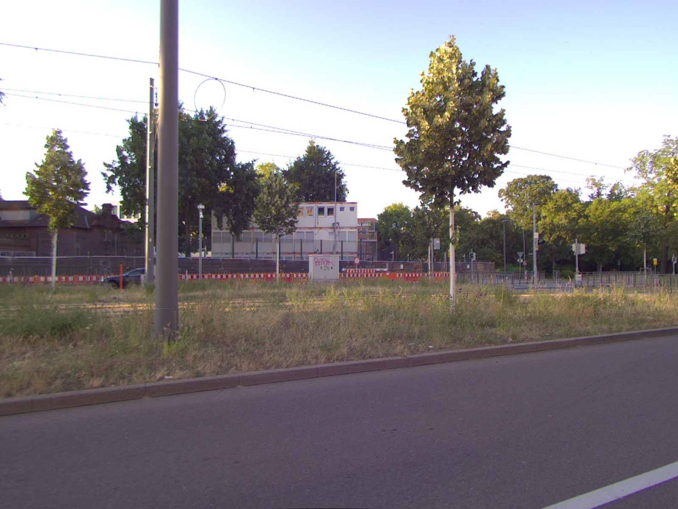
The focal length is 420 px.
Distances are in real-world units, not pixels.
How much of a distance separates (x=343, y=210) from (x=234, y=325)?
41.5 m

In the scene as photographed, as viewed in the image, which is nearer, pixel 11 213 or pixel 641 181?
pixel 11 213

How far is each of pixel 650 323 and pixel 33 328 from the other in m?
11.6

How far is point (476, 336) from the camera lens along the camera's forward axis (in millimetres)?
7224

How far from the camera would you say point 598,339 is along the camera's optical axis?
7.61 metres

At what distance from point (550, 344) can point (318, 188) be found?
167 ft

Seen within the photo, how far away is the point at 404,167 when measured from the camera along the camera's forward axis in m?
8.89

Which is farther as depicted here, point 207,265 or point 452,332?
point 207,265

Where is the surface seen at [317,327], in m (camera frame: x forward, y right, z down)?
(7.92, -0.41, 1.33)

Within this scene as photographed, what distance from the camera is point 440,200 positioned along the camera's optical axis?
9345 millimetres

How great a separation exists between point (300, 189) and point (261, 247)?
15.1 m

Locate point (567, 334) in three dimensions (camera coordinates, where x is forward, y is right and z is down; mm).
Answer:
(7468, 4024, 1364)

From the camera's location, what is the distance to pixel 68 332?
275 inches

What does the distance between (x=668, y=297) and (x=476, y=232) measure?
4344cm

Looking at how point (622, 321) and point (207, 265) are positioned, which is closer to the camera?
point (622, 321)

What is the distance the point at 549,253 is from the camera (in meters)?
69.3

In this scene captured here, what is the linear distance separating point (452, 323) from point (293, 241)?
137 feet

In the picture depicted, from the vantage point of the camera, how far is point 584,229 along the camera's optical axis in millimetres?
65415

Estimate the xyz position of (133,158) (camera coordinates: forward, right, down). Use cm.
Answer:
(4105, -2044, -915)

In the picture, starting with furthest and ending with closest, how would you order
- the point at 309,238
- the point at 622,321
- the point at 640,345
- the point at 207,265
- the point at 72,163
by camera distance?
the point at 309,238 → the point at 207,265 → the point at 72,163 → the point at 622,321 → the point at 640,345

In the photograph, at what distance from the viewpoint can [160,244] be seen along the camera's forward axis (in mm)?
6583

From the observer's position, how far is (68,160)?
17.9m

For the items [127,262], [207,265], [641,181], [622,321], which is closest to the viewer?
[622,321]
